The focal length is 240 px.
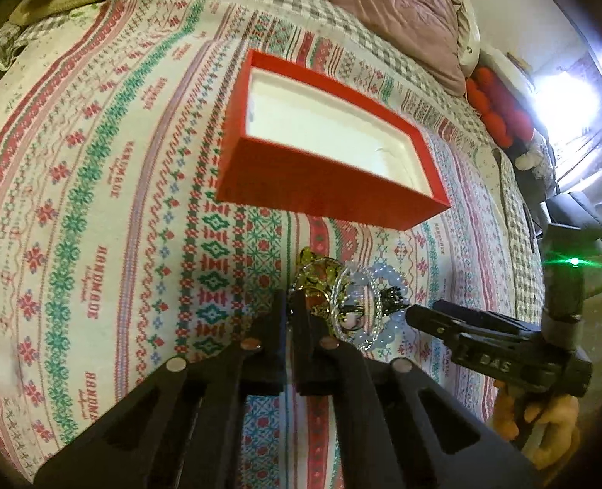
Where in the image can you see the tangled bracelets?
(347, 303)

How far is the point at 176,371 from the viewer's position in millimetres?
60

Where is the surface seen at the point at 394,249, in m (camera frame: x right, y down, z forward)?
(0.083, 0.005, 0.200)

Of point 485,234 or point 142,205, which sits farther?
point 485,234

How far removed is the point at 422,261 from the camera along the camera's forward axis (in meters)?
0.22

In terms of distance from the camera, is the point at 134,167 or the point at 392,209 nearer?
the point at 134,167

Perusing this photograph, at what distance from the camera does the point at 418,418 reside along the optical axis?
4.4 centimetres

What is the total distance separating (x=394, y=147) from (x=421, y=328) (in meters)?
0.15

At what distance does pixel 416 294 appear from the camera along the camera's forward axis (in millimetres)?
203

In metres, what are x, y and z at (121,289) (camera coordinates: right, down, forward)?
(-0.092, 0.024, 0.095)

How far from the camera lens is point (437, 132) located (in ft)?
1.20

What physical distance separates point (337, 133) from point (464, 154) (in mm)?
433

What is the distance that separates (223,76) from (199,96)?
4.0cm

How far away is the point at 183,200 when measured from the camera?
12.3 cm

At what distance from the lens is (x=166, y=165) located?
12.2cm

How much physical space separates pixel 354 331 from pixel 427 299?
102 millimetres

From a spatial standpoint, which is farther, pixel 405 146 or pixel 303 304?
pixel 405 146

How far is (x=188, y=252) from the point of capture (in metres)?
0.12
